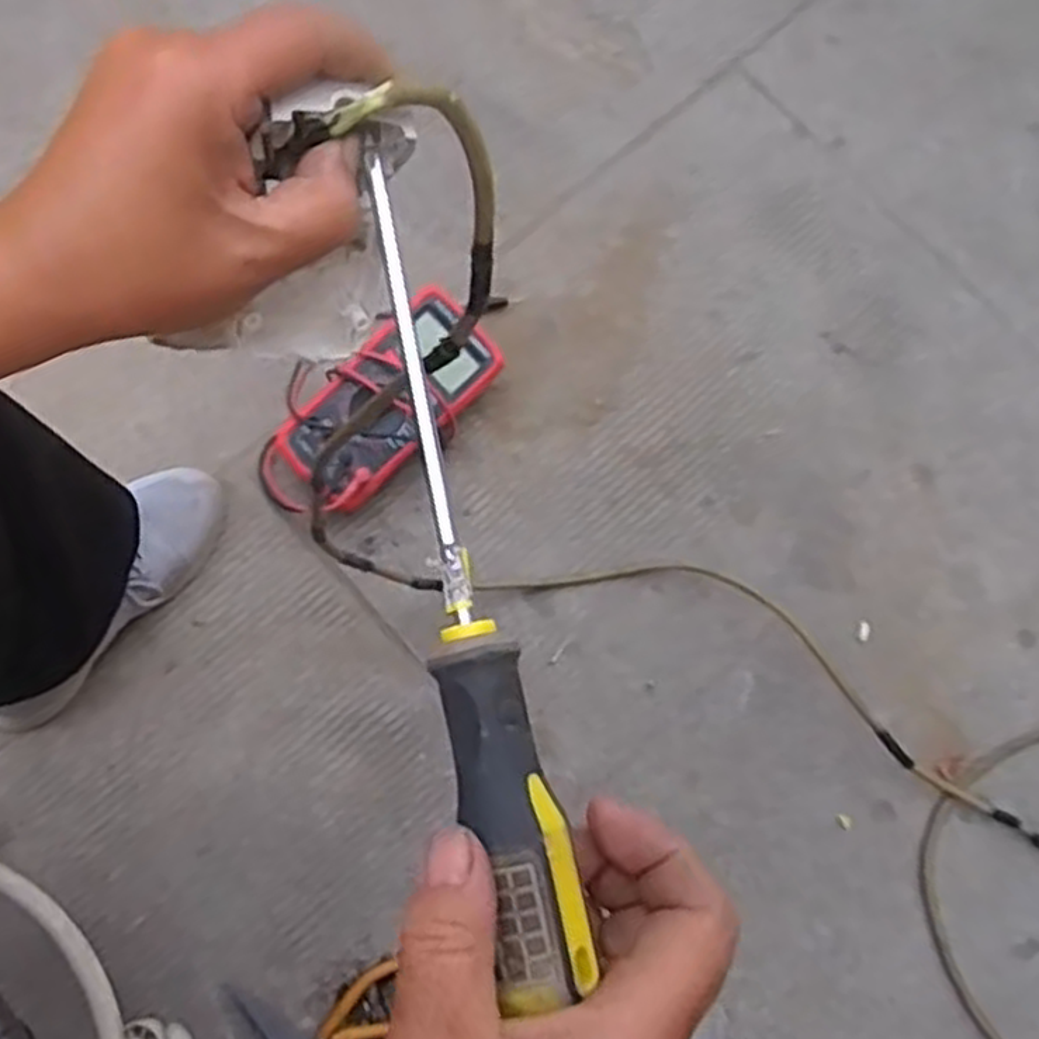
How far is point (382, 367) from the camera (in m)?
0.760
